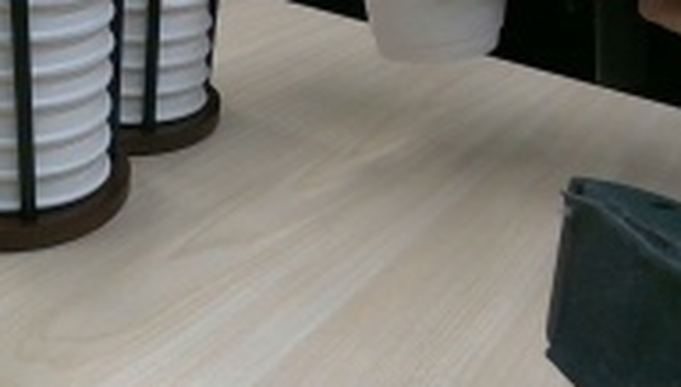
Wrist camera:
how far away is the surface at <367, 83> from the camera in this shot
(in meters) Around 0.484 m.
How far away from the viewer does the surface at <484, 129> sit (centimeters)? That's 45.1 cm.
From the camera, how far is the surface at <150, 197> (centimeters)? Depth: 33.9 cm.
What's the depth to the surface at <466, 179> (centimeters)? It's about 40.0 cm away.
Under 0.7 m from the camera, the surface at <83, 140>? yep
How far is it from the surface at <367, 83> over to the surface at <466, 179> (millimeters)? ~113 mm
